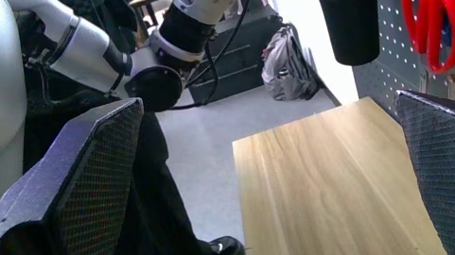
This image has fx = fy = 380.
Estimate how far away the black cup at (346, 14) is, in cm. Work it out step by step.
Actual size ≈ 6.1 cm
Endpoints: (324, 15), (377, 14)
Size in pixels = √((377 - 324)² + (15 - 14)²) = 53 px
Depth = focal length × actual size / size in pixels = 380 × 6.1 / 53 = 43.7 cm
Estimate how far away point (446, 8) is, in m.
0.29
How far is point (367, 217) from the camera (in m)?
0.46
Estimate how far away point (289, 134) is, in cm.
70.0
